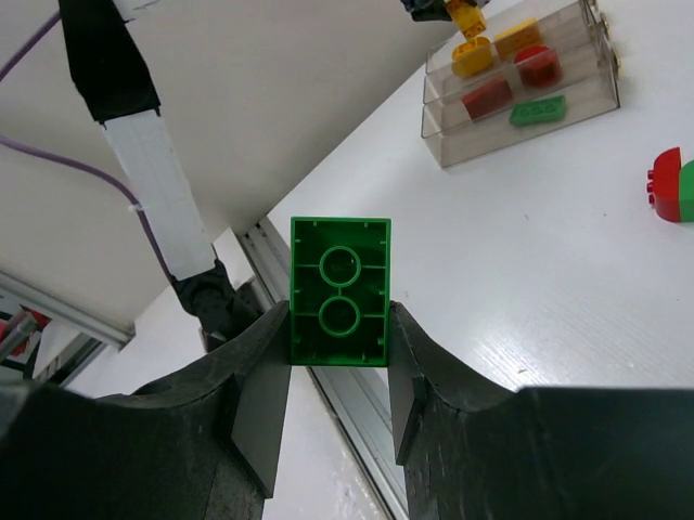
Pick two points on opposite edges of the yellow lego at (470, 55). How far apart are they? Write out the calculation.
Real size ~ 4.8 cm
Edge pixels: (465, 44), (479, 72)
Size in pixels = sqrt((479 - 465)**2 + (72 - 44)**2) = 31 px
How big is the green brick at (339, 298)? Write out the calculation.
Real size ~ 4.8 cm
Edge pixels: (338, 365), (341, 219)
Size in pixels = sqrt((341 - 338)**2 + (365 - 219)**2) = 146 px
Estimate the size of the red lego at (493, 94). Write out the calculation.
Real size ~ 6.0 cm
Edge pixels: (467, 108), (508, 87)
Size in pixels = sqrt((508 - 467)**2 + (108 - 87)**2) = 46 px
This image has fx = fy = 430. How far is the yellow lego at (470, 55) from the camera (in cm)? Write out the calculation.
Distance from the camera = focal length * real size / size in pixels = 430 * 4.8 / 31 = 66.6 cm
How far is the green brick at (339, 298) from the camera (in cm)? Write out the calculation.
Distance from the camera = focal length * real size / size in pixels = 430 * 4.8 / 146 = 14.1 cm
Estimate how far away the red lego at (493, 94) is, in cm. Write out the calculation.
Distance from the camera = focal length * real size / size in pixels = 430 * 6.0 / 46 = 56.1 cm
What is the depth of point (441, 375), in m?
0.083
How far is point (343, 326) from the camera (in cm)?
14.0
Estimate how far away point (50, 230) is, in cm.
69.9
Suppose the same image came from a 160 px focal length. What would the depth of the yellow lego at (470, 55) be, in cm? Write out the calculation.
Distance from the camera = focal length * real size / size in pixels = 160 * 4.8 / 31 = 24.8 cm
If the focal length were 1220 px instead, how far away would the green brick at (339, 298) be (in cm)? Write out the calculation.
Distance from the camera = focal length * real size / size in pixels = 1220 * 4.8 / 146 = 40.1 cm
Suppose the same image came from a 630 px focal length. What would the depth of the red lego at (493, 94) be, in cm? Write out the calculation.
Distance from the camera = focal length * real size / size in pixels = 630 * 6.0 / 46 = 82.2 cm
